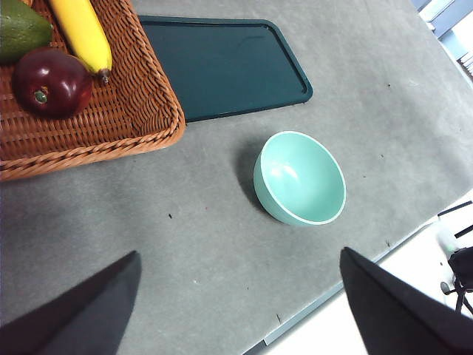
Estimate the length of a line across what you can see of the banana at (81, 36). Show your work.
Physical size: about 3.8 cm
Endpoints: (69, 43), (102, 27)
Size in the image = sqrt((102 - 69)^2 + (43 - 27)^2) = 37 px
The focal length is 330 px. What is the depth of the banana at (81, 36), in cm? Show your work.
Depth = focal length * physical size / size in the image = 330 * 3.8 / 37 = 33.9 cm
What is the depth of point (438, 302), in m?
0.084
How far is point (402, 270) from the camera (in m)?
0.477
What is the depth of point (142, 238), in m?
0.330
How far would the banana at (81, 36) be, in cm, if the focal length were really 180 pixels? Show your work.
Depth = focal length * physical size / size in the image = 180 * 3.8 / 37 = 18.5 cm
